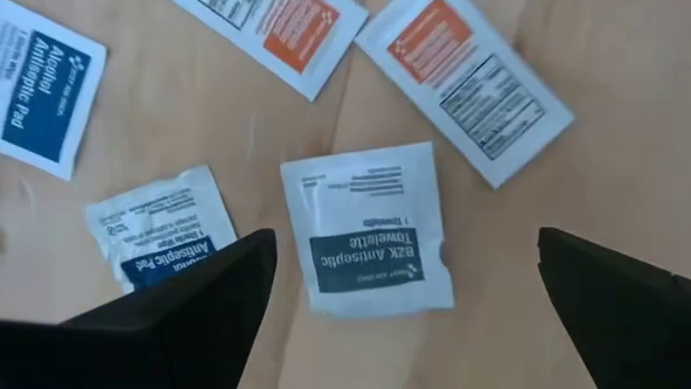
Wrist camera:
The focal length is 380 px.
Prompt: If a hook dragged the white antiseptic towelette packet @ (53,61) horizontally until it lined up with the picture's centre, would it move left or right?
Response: right

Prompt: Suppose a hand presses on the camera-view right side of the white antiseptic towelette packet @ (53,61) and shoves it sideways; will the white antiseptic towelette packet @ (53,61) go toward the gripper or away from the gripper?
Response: away from the gripper

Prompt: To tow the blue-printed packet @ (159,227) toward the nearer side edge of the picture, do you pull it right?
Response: no

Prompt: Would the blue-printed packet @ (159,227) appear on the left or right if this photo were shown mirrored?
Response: right

